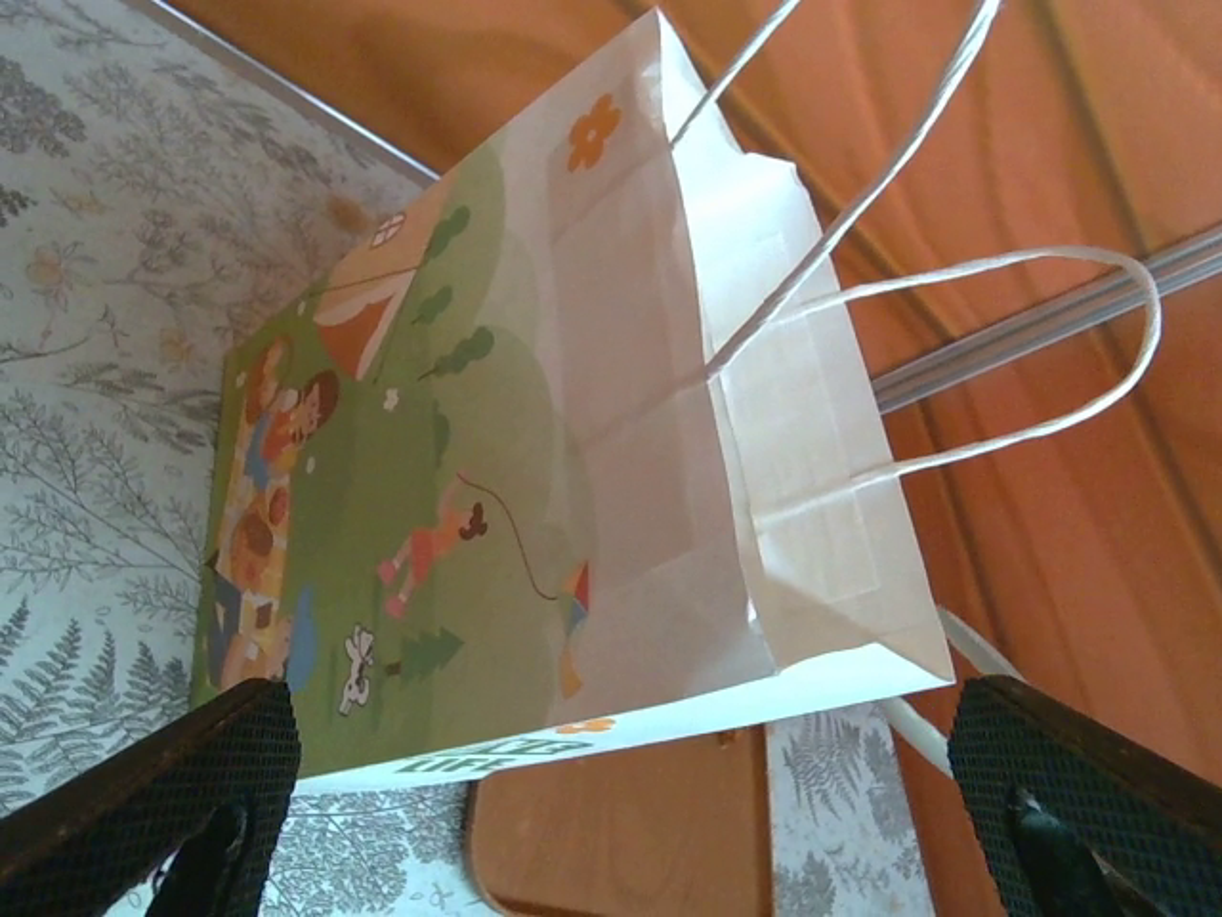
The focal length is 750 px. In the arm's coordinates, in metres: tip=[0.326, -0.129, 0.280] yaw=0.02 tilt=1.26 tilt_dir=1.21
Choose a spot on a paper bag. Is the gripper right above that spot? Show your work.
Paper bag: at (506, 539)
Going straight down, the gripper lands at: (7, 880)
Gap right in the picture ≈ 0.041 m
Gap up in the picture ≈ 0.073 m
Picture right, in the arm's axes = (cos(yaw), sin(yaw)) = (cos(0.02), sin(0.02)) = (1.000, 0.020)
Picture up, in the arm's axes = (-sin(yaw), cos(yaw)) = (-0.020, 1.000)
Move = gap right × picture right + gap up × picture up = 0.041 × (1.000, 0.020) + 0.073 × (-0.020, 1.000) = (0.040, 0.074) m
Target = tip + move = (0.326, -0.129) + (0.040, 0.074) = (0.366, -0.055) m
Distance to move = √(0.040² + 0.074²) = 0.084 m
Lined up (within 0.02 m)? 0.084 ≥ 0.02, so no
